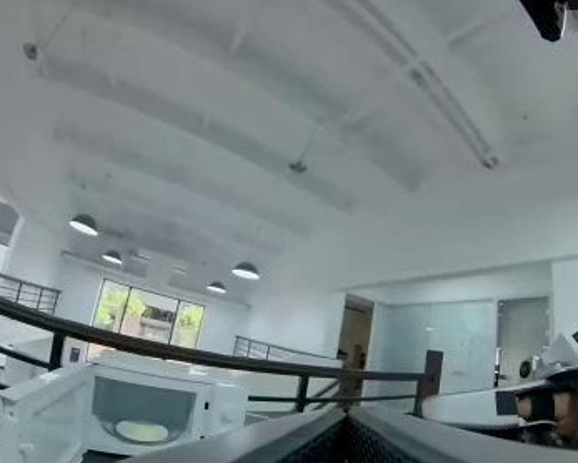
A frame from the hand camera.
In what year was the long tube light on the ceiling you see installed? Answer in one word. Unknown
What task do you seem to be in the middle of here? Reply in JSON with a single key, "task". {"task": "using the open microwave, perhaps putting something in or taking something out"}
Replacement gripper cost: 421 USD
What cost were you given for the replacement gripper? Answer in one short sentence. The replacement gripper costs 421 USD.
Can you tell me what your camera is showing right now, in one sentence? I see a bright white room with a high beamed ceiling and hanging dome lamps, a dark curved railing, and a white microwave with its door open at the lower left.
Depth to the plate @ [144, 430], please. Answer in m. Number only. 0.60
